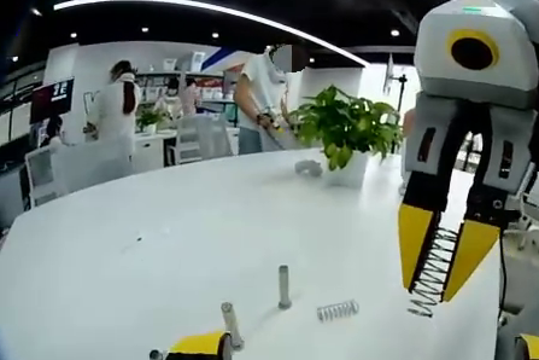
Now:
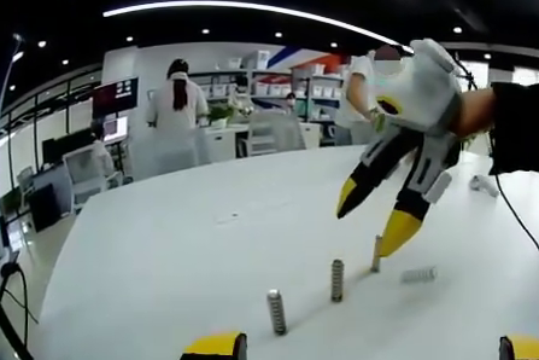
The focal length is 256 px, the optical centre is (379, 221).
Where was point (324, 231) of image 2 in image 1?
[230, 255]
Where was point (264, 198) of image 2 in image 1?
[172, 216]
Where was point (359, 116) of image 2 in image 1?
[283, 120]
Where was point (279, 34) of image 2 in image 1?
[215, 34]
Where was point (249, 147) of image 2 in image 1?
[176, 155]
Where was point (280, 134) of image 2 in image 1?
[207, 141]
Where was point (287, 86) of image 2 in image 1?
[219, 89]
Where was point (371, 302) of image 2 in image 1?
[279, 349]
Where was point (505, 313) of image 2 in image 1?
[446, 348]
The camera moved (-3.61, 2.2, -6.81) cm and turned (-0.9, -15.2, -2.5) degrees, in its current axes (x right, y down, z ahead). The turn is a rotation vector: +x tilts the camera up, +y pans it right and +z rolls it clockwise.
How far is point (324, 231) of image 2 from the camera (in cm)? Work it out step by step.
Same point in image 1: (230, 255)
Lens distortion: too large to triangulate
Depth by eye ≈ 48.3 cm
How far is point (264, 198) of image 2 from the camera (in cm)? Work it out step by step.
Same point in image 1: (172, 216)
Lens distortion: too large to triangulate
Depth by eye ≈ 60.1 cm
